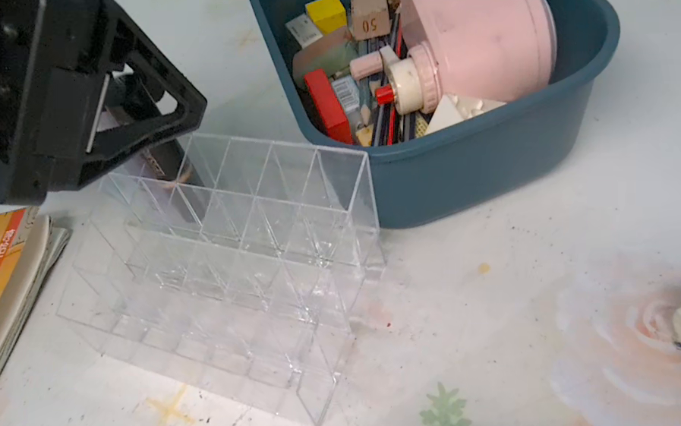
Query: what is distance of the blue tray at (484, 180) to the camera
A. 13.1 centimeters
B. 28.2 centimeters
C. 130.4 centimeters
D. 60.6 centimeters
Result: B. 28.2 centimeters
Query: How far off is point (206, 61) from the blue tray at (484, 180)?
A. 105.1 centimeters
B. 29.0 centimeters
C. 55.2 centimeters
D. 15.2 centimeters
Result: B. 29.0 centimeters
Query: The bench at (499, 330) and point (534, 207): which is further from the camera?
A. the bench at (499, 330)
B. point (534, 207)
Result: B. point (534, 207)
Query: Which one is less deep in the scene, point (206, 61) or point (468, 403)?
A. point (468, 403)
B. point (206, 61)
Result: A. point (468, 403)
Query: What's the depth to point (272, 385)?
A. 72.6 centimeters
B. 35.7 centimeters
C. 25.0 centimeters
D. 50.9 centimeters
Result: C. 25.0 centimeters
Query: Give the 3D distance separating point (530, 102) and the bench at (499, 330).
A. 4.7 centimeters
B. 9.9 centimeters
C. 2.3 centimeters
D. 20.5 centimeters
Result: B. 9.9 centimeters
Query: Is point (369, 361) less than 10 centimeters out from the lens?
A. No
B. Yes
Result: A. No
Query: Work out how far point (530, 102) is from the camera's viewpoint.
A. 24.6 centimeters
B. 5.5 centimeters
C. 11.6 centimeters
D. 2.6 centimeters
Result: A. 24.6 centimeters
